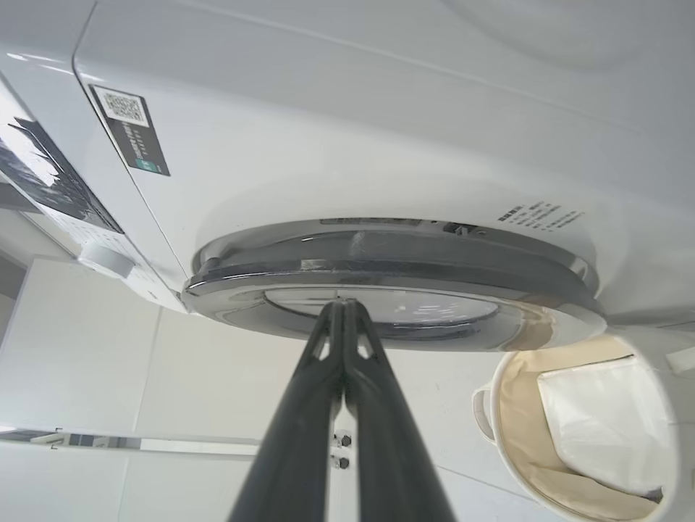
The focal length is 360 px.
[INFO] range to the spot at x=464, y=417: 912 millimeters
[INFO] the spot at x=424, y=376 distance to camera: 1124 millimeters
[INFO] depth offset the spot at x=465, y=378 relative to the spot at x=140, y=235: 628 millimeters
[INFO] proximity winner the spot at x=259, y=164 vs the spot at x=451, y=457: The spot at x=259, y=164
